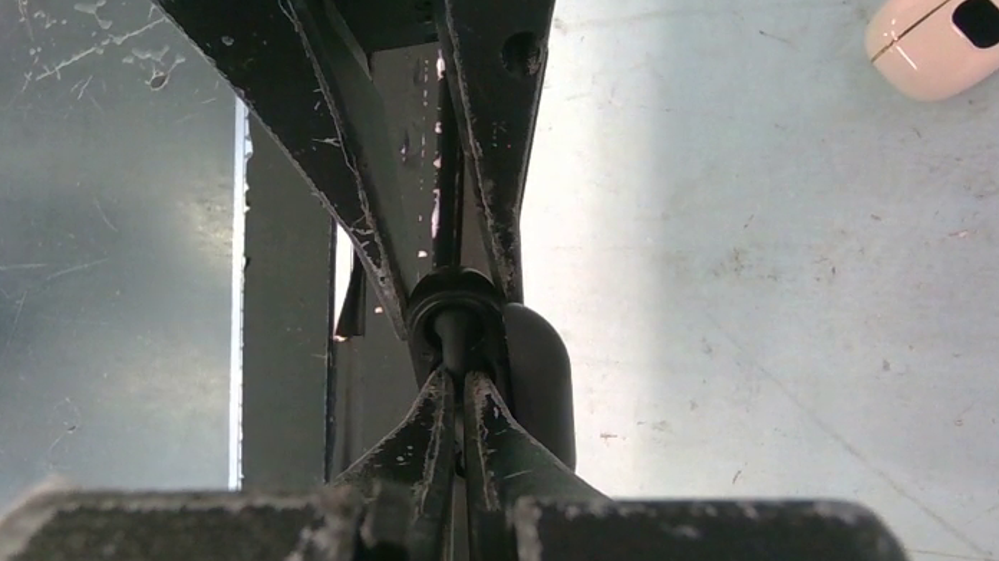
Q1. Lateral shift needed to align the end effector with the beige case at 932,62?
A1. 17.3 centimeters to the right to line up with the beige case at 932,62.

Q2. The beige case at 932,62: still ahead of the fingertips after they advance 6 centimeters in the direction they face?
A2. yes

